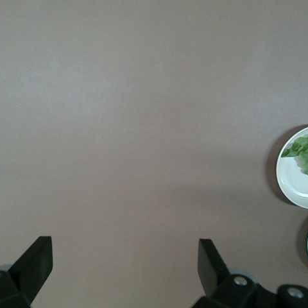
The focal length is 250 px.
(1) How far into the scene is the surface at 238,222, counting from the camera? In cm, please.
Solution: 61.9 cm
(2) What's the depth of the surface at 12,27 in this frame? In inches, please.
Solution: 21.2 in
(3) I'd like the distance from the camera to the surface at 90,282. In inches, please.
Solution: 24.7 in
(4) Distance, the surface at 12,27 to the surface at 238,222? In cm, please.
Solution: 69.6 cm
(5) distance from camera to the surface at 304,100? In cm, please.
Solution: 58.2 cm
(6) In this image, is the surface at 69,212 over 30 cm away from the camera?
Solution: Yes
